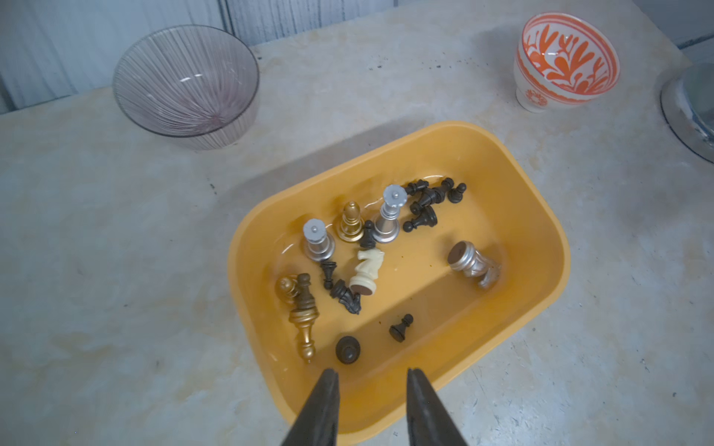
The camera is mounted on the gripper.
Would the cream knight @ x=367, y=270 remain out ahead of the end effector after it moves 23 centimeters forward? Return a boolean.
False

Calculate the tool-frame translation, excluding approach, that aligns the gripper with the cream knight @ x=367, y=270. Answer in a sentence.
Move 0.4 centimeters right and 4.0 centimeters down.

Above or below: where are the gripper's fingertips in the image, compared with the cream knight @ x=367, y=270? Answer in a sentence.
The gripper's fingertips appear below the cream knight @ x=367, y=270 in the image.

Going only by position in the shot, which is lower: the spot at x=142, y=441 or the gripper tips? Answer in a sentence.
The spot at x=142, y=441 is lower in the shot.

